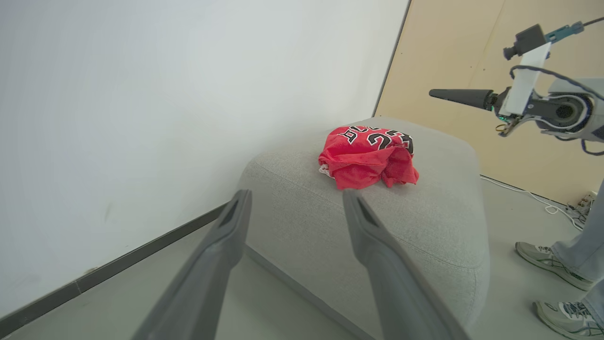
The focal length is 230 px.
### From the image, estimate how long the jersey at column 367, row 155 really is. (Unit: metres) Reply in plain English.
The object referred to as the jersey at column 367, row 155 is roughly 0.182m long.

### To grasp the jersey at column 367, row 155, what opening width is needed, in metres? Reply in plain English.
The width of the jersey at column 367, row 155 is 0.119m.

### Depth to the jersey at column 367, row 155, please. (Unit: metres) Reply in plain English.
The z-distance from the camera to the jersey at column 367, row 155 is 0.425m.

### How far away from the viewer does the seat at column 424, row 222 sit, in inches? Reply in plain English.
The estimated depth of the seat at column 424, row 222 from the camera is 16.0in.

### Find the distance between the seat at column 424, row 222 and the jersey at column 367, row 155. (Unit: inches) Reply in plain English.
Going straight from the seat at column 424, row 222 to the jersey at column 367, row 155 covers 6.0in.

